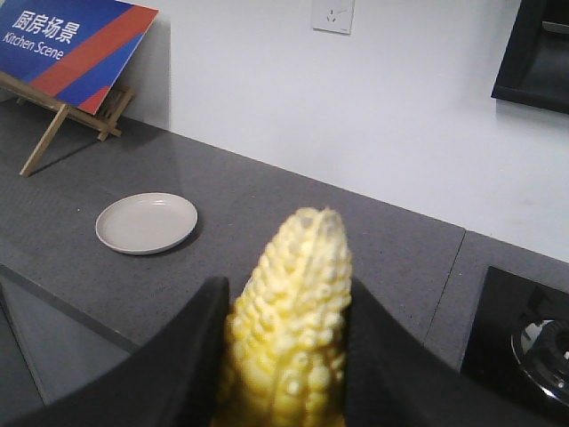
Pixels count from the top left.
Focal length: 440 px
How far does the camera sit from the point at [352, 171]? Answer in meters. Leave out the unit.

1.057

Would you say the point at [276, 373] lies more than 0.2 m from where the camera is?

No

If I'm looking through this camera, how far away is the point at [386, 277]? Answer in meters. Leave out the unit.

0.831

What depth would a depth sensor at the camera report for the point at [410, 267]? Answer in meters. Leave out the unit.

0.861

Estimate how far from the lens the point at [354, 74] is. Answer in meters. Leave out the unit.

0.942

